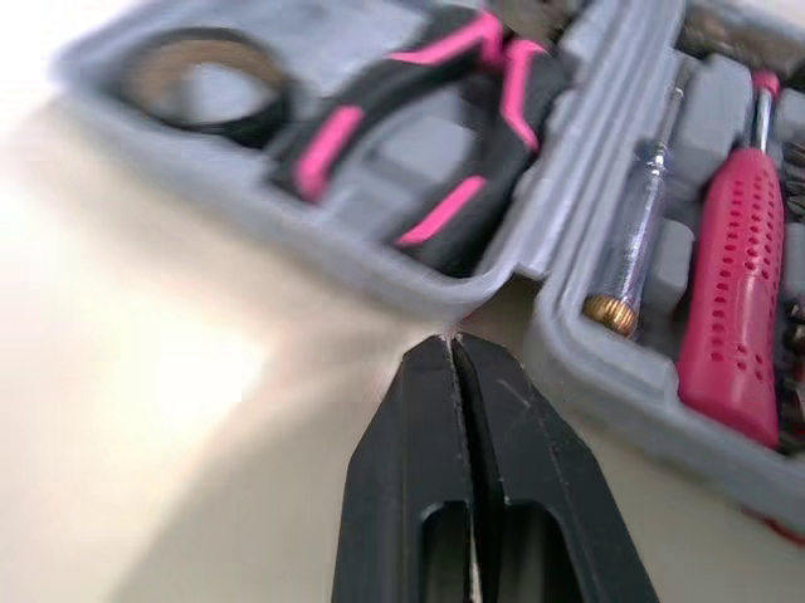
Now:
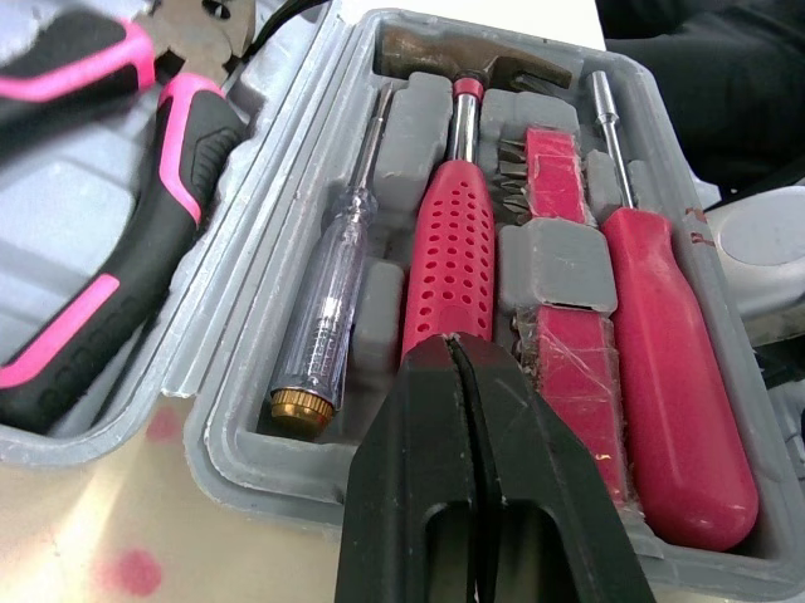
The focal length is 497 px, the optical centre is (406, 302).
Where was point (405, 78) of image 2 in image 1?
[704, 57]
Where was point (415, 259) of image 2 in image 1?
[708, 226]
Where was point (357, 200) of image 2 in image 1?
[660, 158]
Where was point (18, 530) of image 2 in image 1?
[371, 343]
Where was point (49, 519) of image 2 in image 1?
[393, 342]
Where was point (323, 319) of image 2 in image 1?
[631, 251]
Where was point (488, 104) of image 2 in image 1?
[783, 103]
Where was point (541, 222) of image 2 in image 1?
out of view
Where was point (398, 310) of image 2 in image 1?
[688, 265]
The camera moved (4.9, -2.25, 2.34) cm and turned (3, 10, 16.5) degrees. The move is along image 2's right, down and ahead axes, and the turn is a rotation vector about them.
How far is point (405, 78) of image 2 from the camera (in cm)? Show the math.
In image 1: (704, 57)
Lens distortion: small
With the camera's turn undone = (704, 57) rotated by (-3, -10, -16.5) degrees = (523, 49)
Shift in x = 523 - 405 = 118 px
Pixels from centre = 523 - 406 = 117 px
Depth = (focal length * move right - pixels from centre * move ahead) / shift = (497 * 4.9 - 117 * 2.34) / 118 = (2435.3 - 273.78) / 118 = 2161.52 / 118 = 18.3 cm
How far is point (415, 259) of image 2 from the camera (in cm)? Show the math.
In image 1: (708, 226)
Lens distortion: small
With the camera's turn undone = (708, 226) rotated by (-3, -10, -16.5) degrees = (572, 194)
Shift in x = 572 - 415 = 157 px
Pixels from centre = 572 - 406 = 166 px
Depth = (focal length * move right - pixels from centre * move ahead) / shift = (497 * 4.9 - 166 * 2.34) / 157 = (2435.3 - 388.44) / 157 = 2046.86 / 157 = 13.0 cm
